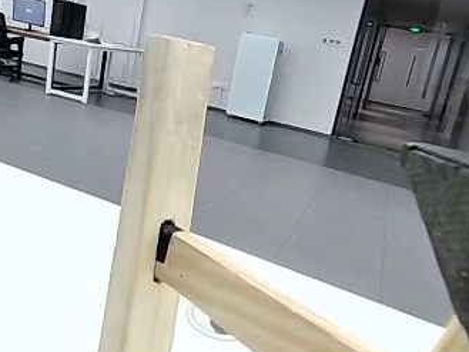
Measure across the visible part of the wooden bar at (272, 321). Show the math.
Physical span ~ 2.7 cm
Edge pixels: (254, 351), (288, 298)
Span in the image = sqrt((288 - 254)**2 + (351 - 298)**2) = 63 px
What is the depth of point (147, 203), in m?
0.213
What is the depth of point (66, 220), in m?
0.509
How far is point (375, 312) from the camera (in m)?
0.434
